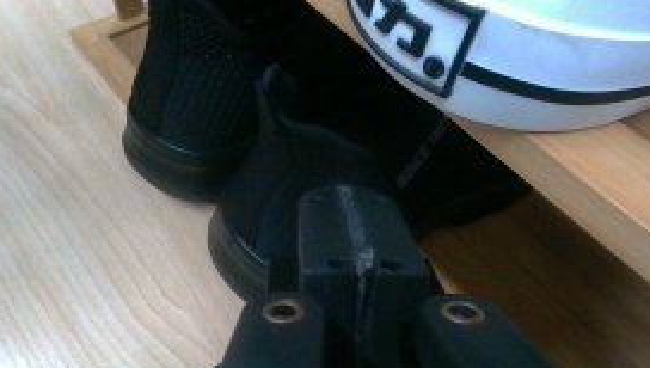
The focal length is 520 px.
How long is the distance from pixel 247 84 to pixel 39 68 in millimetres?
200

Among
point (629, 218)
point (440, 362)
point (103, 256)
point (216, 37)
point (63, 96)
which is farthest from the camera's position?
point (63, 96)

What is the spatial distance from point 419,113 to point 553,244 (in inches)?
5.73

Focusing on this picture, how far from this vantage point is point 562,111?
95 mm

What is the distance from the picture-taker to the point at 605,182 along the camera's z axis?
9.9 centimetres

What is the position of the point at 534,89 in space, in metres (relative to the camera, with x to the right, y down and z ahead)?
(0.035, -0.016, 0.090)

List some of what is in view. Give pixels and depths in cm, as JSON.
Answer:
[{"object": "black shoes", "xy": [197, 101], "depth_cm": 24.9}]

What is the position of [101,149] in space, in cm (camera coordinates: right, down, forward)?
(-14.2, -2.2, 32.2)

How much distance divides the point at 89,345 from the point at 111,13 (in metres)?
0.267

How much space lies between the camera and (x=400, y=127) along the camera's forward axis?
0.233 m

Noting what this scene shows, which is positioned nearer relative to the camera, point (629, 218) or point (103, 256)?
point (629, 218)

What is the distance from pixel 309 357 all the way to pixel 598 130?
7.7 cm

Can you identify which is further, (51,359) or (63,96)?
(63,96)

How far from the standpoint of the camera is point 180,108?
0.251 m

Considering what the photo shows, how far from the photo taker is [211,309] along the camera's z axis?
270mm

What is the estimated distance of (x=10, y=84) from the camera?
345 millimetres

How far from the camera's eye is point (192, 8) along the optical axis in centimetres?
21.8

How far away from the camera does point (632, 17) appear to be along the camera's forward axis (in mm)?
81
